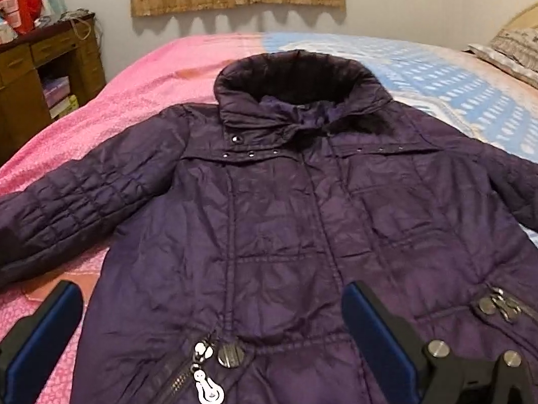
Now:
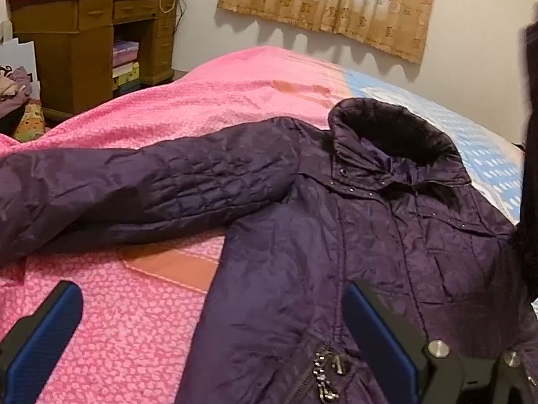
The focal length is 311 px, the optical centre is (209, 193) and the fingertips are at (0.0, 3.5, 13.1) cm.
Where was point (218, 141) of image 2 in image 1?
[97, 155]
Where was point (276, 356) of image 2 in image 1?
[154, 357]
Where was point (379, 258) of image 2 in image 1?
[277, 220]
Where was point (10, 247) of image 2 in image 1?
out of view
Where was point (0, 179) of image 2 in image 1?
out of view
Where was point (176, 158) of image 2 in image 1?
[44, 188]
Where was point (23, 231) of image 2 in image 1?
out of view
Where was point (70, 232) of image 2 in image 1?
out of view
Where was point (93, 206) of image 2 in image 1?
out of view
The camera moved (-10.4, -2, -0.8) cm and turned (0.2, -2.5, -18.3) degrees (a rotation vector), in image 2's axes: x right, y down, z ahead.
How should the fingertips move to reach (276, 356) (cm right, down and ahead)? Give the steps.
In image 1: (154, 357)
Lens distortion: too large to triangulate
Estimated depth ≈ 18.0 cm
Right of the camera ≈ 4.4 cm
Down from the camera ≈ 10.6 cm
Offset = (right, down, depth) − fingertips = (4.4, 10.6, 18.0) − (0.0, 3.5, 13.1) = (4.4, 7.1, 4.9) cm
Would closing now pinch that exact spot? no
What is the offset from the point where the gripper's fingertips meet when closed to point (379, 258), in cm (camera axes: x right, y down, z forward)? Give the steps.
In image 1: (277, 220)
Lens distortion: too large to triangulate
Estimated depth ≈ 26.4 cm
Right of the camera ≈ 16.4 cm
Down from the camera ≈ 6.2 cm
Offset = (right, down, depth) − fingertips = (16.4, 6.2, 26.4) − (0.0, 3.5, 13.1) = (16.4, 2.7, 13.3) cm
Would closing now pinch that exact spot? no
